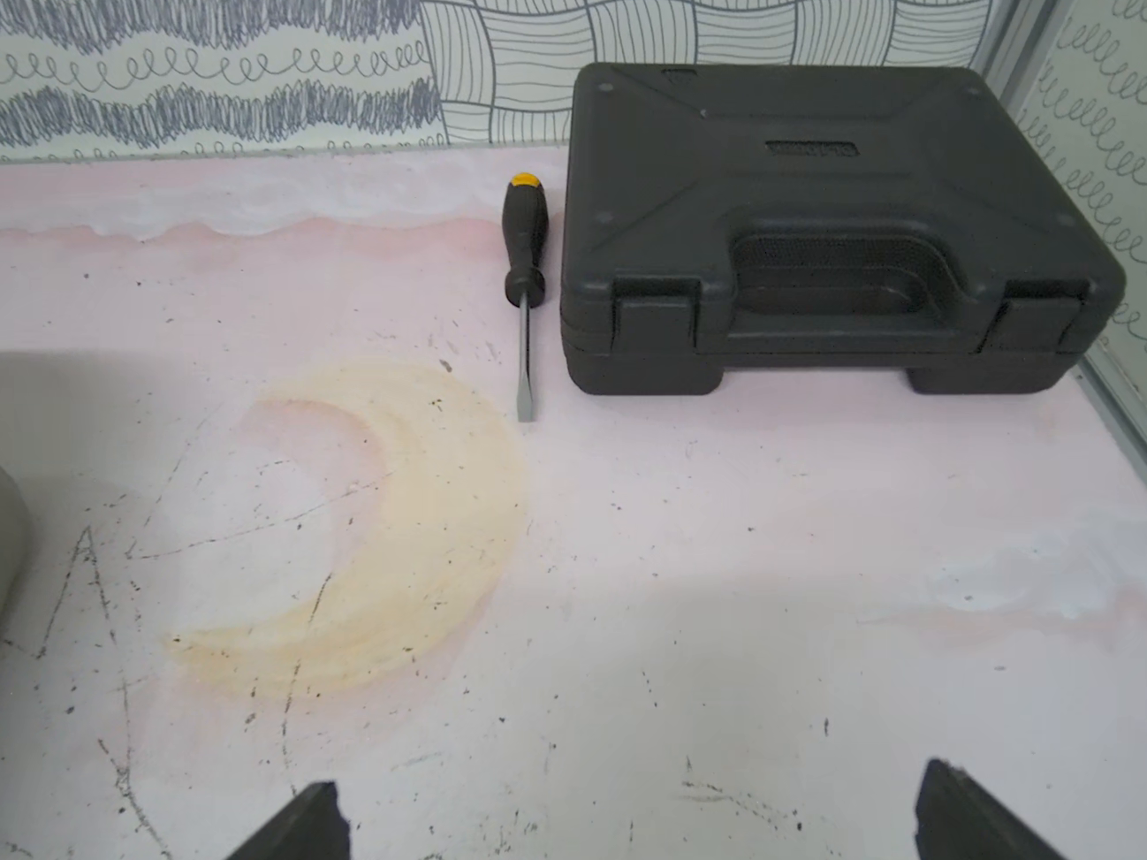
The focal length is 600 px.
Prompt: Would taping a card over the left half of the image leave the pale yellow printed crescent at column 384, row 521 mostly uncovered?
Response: No.

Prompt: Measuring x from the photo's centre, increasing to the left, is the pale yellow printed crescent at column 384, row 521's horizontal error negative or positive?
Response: Positive.

